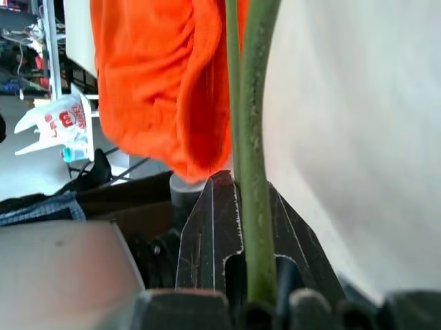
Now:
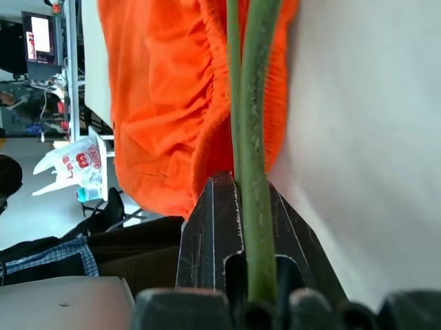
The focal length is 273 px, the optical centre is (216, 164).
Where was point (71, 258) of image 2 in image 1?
[60, 211]
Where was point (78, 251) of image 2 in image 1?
[67, 205]
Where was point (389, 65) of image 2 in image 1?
out of view
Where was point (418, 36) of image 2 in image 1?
out of view
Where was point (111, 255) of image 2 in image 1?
[100, 210]
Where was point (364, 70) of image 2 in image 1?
out of view
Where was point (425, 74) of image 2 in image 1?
out of view
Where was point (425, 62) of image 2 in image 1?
out of view
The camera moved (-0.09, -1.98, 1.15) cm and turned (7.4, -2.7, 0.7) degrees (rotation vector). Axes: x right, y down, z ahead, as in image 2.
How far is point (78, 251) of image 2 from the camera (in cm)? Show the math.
Match in image 1: (67, 205)
Lens distortion: small
With the camera's turn undone = (67, 205) rotated by (-7.4, 2.7, -0.7) degrees = (80, 242)
Shift in y = 242 - 251 = -9 px, too small to triangulate
Depth by eye ≈ 75.4 cm
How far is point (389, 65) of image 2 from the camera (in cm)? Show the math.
Match in image 1: out of view, so can't triangulate
Depth by eye ≈ 8.8 cm
